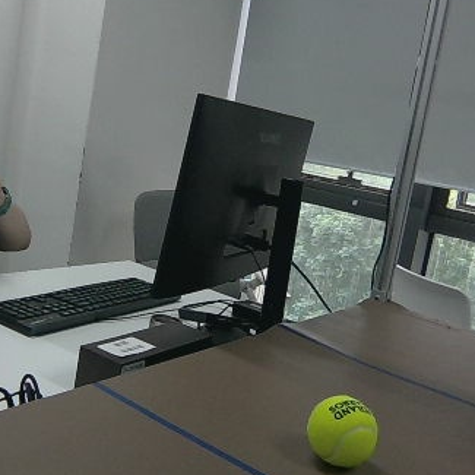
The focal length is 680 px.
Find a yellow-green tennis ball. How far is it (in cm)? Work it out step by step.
Position in the image: (342, 423)
Edges: (342, 395), (342, 466)
Apparent size = 466 - 395 = 71 px
Real size ≈ 6.7 cm
Distance from the camera = focal length × real size / apparent size = 680 × 6.7 / 71 = 64.2 cm
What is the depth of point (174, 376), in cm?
82.7
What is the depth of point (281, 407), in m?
0.793
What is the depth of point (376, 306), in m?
1.340
